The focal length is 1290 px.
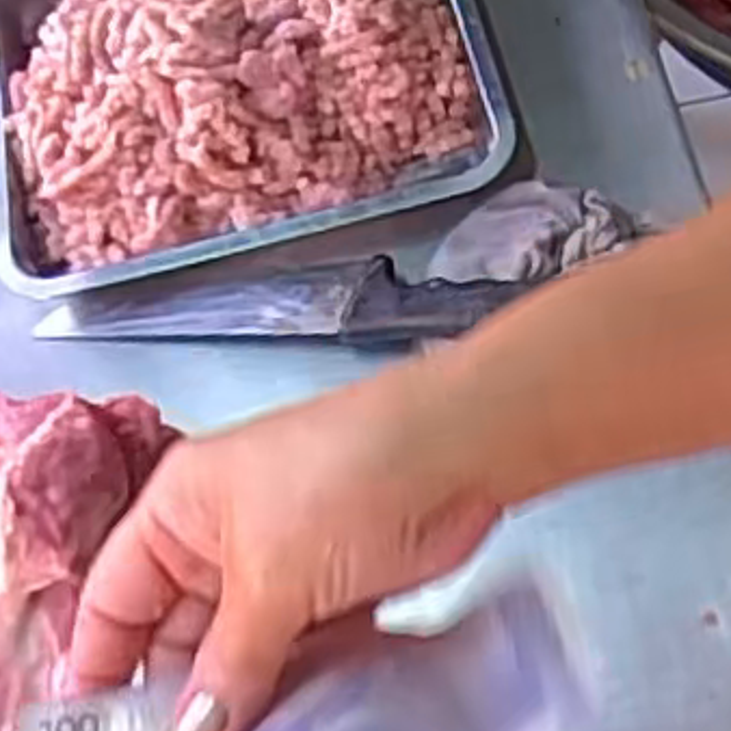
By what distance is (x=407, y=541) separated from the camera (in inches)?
13.88

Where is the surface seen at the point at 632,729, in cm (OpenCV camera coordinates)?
(12.7, 16.9, 63.8)

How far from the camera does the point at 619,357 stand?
35.0 centimetres

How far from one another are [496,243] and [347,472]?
1.305 ft

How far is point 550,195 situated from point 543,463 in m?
0.391

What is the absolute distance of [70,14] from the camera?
0.818 meters

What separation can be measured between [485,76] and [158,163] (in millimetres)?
196

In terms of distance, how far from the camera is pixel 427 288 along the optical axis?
2.284 feet

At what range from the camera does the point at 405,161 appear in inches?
30.20

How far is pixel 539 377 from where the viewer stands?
0.348 metres

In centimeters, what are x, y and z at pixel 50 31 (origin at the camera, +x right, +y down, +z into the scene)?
(-19.6, -20.8, 79.8)

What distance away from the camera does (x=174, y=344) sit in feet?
2.443

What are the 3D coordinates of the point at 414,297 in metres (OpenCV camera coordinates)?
(0.027, -0.037, 0.697)

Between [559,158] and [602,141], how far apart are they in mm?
31

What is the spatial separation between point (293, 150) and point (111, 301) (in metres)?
0.135

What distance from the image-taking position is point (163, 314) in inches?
29.46

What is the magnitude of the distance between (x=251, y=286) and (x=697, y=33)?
0.371 meters

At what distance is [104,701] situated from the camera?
387 mm
